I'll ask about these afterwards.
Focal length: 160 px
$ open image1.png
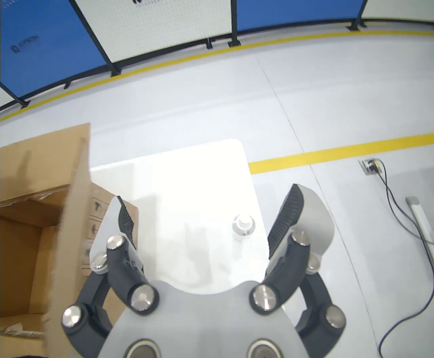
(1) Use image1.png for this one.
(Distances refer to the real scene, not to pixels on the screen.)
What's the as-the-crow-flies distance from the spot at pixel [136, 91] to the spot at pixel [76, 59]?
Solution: 0.85 m
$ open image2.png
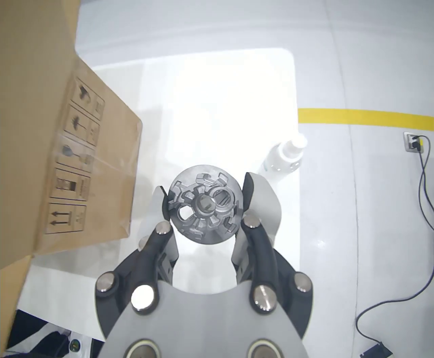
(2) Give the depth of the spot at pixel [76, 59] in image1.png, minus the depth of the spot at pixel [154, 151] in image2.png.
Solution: 1.38 m
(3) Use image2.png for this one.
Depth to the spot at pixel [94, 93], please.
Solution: 0.21 m
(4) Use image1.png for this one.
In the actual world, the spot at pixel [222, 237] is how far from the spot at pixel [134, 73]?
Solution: 2.18 m
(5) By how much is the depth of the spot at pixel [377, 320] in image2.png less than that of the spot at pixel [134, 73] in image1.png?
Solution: 1.16 m
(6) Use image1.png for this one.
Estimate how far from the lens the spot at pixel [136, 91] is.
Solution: 1.67 m
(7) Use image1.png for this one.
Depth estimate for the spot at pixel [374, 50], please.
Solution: 1.48 m
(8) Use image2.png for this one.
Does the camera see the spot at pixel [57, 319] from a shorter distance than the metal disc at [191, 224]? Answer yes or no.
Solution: No
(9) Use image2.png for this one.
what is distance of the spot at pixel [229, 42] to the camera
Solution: 1.07 m
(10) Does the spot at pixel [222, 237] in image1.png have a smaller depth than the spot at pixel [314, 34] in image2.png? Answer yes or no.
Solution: Yes
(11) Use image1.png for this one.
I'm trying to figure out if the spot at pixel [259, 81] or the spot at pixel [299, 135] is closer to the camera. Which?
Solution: The spot at pixel [299, 135]
